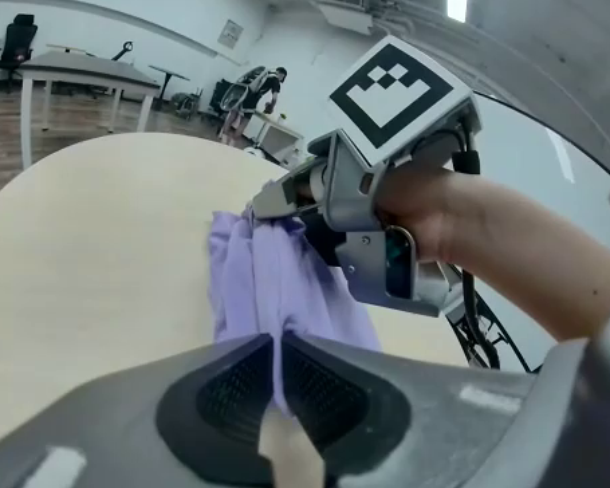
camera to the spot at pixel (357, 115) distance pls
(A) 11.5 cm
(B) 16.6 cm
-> A
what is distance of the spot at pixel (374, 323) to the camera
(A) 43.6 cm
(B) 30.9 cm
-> B
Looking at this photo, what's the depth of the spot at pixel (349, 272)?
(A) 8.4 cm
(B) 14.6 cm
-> B
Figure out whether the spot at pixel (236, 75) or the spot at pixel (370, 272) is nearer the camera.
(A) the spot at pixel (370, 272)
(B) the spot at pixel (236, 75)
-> A
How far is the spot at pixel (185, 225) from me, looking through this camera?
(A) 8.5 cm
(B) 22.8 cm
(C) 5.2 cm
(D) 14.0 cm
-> B
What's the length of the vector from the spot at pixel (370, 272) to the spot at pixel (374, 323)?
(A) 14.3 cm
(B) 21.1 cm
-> B
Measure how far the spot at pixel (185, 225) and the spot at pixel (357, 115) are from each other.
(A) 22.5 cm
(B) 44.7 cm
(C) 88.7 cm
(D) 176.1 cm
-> A
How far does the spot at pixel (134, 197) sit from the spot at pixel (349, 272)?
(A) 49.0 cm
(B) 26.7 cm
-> B
